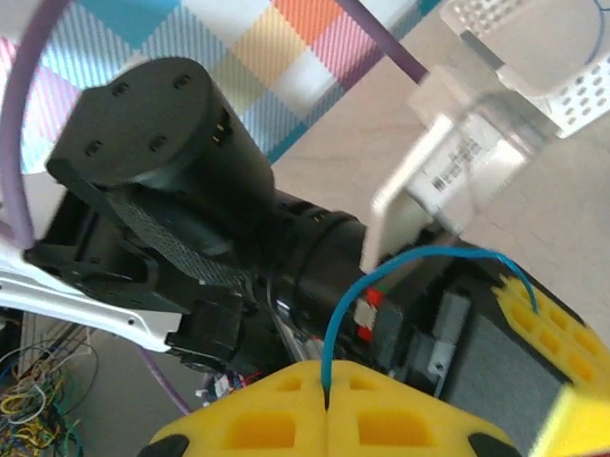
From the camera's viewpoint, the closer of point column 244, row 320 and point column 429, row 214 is point column 429, row 214.
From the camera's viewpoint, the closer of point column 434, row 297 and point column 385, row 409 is point column 385, row 409.
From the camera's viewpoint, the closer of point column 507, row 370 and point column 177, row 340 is point column 507, row 370.
